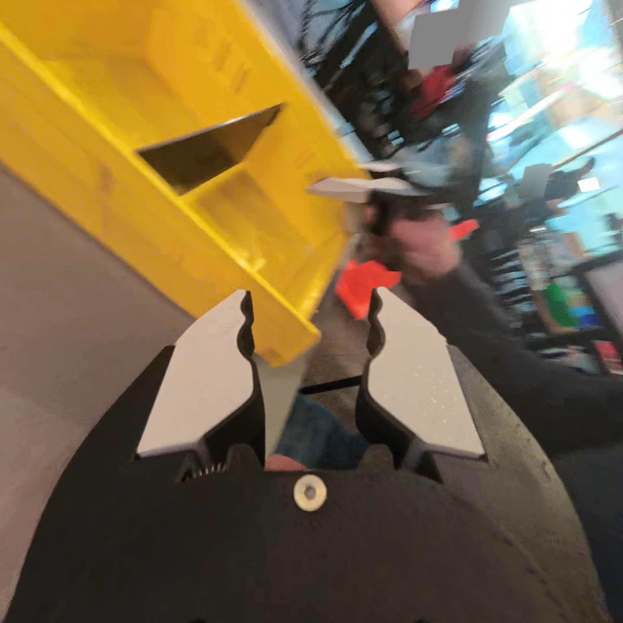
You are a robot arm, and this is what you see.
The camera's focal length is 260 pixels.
The depth of pixel <212, 403> is 3 inches.
Pixel <574, 184> sits 99 inches from the camera.
Measured from the camera, pixel <147, 36> is 10 inches away.
The camera is separated from pixel <617, 359> by 16 inches.
